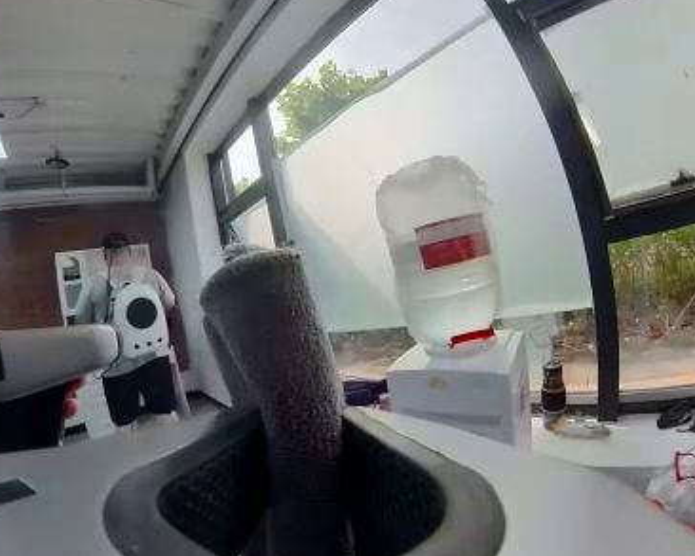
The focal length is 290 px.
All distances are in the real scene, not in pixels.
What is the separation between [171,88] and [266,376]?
8.953 feet

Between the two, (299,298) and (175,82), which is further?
(175,82)

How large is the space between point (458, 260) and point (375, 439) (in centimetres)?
60.7

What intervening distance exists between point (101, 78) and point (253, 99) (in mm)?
1193

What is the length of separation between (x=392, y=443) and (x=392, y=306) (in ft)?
4.89

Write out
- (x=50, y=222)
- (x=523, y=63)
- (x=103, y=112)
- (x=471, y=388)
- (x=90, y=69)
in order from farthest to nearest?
(x=50, y=222), (x=103, y=112), (x=90, y=69), (x=523, y=63), (x=471, y=388)

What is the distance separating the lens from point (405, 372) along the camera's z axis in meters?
0.69

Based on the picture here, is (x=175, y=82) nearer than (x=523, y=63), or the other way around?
(x=523, y=63)

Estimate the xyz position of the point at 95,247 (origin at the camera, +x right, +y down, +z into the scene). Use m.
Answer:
(-2.663, -0.315, 2.371)

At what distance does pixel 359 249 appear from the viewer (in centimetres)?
161.9

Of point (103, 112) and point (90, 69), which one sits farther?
point (103, 112)

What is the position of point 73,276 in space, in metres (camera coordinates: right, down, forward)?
(-2.719, -0.001, 2.116)

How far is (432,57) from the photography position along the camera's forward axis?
1.10 meters

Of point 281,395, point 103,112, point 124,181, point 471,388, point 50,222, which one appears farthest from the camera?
point 124,181

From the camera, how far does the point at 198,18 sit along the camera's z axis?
1291mm

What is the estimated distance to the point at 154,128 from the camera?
2.20m

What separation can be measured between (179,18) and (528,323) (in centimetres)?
254.5

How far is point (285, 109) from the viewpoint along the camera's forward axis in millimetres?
1818

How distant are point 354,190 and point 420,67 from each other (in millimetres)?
715

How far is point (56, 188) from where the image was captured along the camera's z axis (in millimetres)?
1965

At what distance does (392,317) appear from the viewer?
1.56 m

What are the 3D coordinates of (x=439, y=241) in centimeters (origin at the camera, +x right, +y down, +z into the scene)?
(20.7, -8.0, 63.8)

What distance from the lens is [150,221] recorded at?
2.83m
